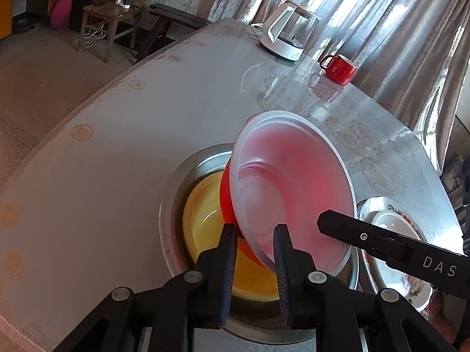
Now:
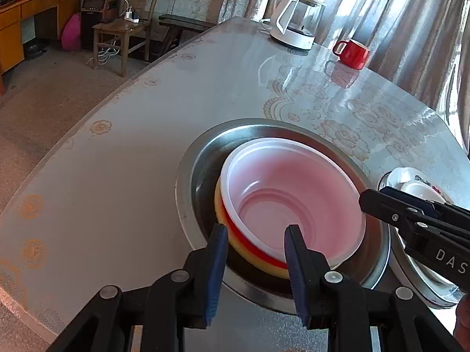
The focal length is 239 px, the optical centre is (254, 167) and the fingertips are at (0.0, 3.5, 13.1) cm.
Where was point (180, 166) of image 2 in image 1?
[163, 192]
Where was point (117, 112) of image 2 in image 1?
[100, 116]
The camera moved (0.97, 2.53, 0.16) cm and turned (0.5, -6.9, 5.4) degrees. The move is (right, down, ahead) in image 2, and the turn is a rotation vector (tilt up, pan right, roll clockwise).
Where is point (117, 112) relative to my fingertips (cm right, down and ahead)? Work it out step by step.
Match in image 1: (100, 116)
Lens distortion: too large to triangulate
Depth ≈ 24.8 cm
Right of the camera ≈ -16.4 cm
Down from the camera ≈ -6.7 cm
Offset = (right, down, depth) - fingertips = (-16.4, -6.7, 24.8) - (0.0, 3.5, 13.1) = (-16.4, -10.2, 11.7) cm
Between the fingers? no
